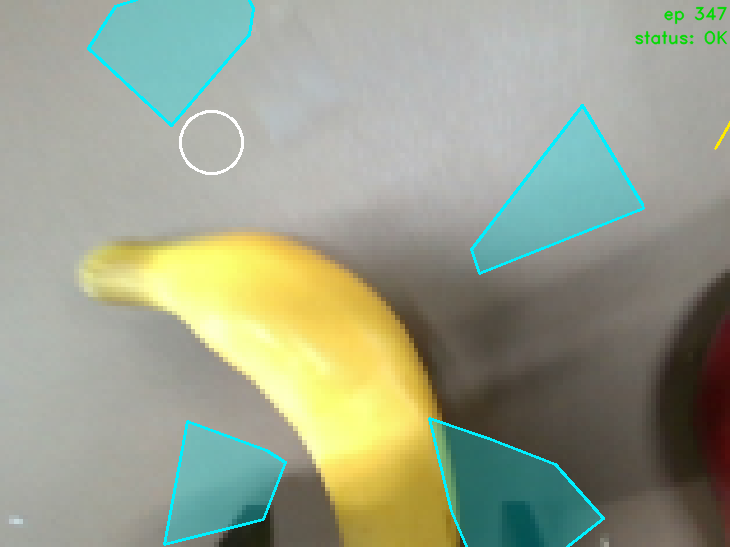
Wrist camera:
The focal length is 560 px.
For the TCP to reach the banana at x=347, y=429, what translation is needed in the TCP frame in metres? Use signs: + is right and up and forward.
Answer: [-0.01, +0.04, -0.02]
